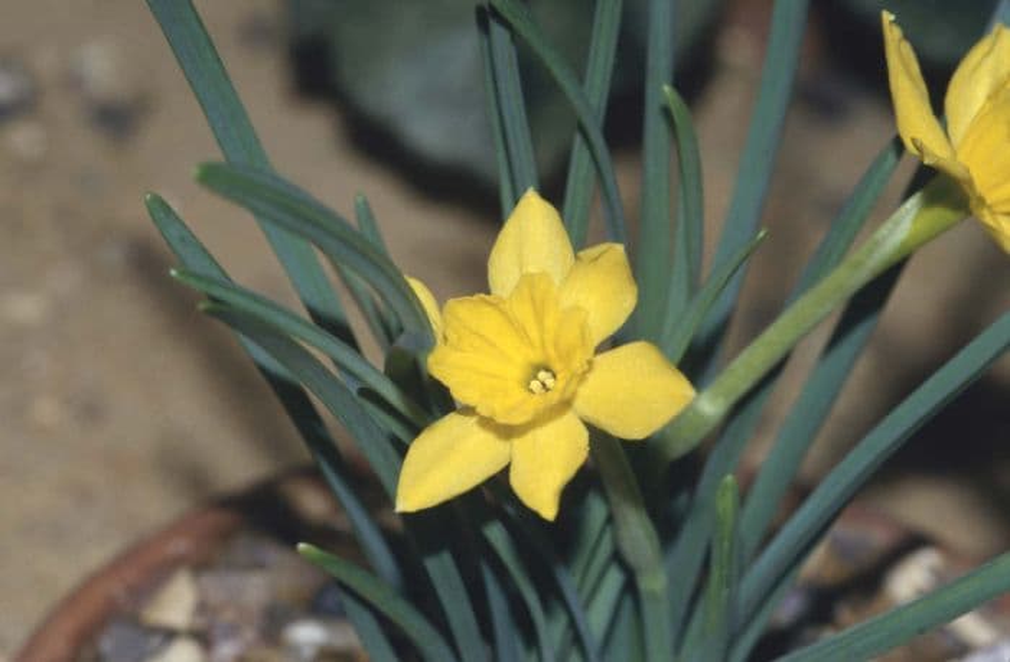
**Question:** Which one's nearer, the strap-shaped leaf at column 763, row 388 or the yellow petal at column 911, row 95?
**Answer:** The yellow petal.

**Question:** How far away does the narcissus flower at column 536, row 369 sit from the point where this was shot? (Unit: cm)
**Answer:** 28.8 cm.

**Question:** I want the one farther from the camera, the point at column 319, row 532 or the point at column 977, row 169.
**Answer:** The point at column 319, row 532.

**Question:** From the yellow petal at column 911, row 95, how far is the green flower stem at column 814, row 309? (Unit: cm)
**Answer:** 2.9 cm.

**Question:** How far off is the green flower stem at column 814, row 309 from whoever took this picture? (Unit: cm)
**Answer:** 30.4 cm.

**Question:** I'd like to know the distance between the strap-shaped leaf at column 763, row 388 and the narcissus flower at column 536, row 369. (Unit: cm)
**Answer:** 8.2 cm.

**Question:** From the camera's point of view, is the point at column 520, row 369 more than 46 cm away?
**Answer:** No.

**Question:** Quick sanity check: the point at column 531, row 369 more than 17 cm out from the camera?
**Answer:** Yes.

